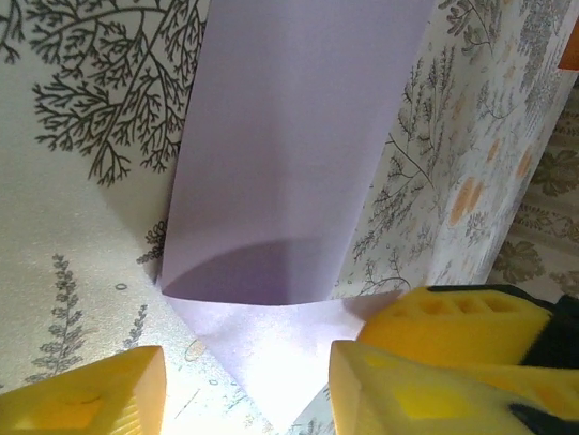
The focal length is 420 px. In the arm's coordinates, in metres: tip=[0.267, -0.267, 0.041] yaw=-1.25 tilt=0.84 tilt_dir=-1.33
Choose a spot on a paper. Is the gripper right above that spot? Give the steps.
Paper: at (308, 51)
Where the gripper would land: (173, 311)
Gap right in the picture ≈ 0.052 m
Gap up in the picture ≈ 0.058 m
Picture right, in the arm's axes = (cos(yaw), sin(yaw)) = (cos(-1.25), sin(-1.25)) = (0.315, -0.949)
Picture up, in the arm's axes = (-sin(yaw), cos(yaw)) = (0.949, 0.315)
Move = gap right × picture right + gap up × picture up = 0.052 × (0.315, -0.949) + 0.058 × (0.949, 0.315) = (0.071, -0.031) m
Goal = tip + move = (0.267, -0.267) + (0.071, -0.031) = (0.338, -0.298) m
Distance to move = √(0.071² + (-0.031)²) = 0.077 m
Lined up (within 0.02 m)? 0.077 ≥ 0.02, so no
